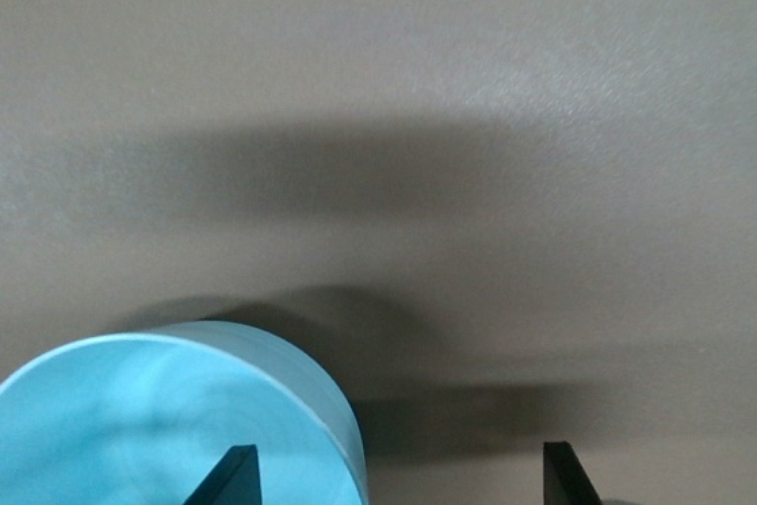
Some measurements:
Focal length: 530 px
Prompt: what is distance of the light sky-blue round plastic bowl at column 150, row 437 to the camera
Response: 19.0 cm

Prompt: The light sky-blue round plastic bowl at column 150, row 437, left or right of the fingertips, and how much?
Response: 9.4 cm left

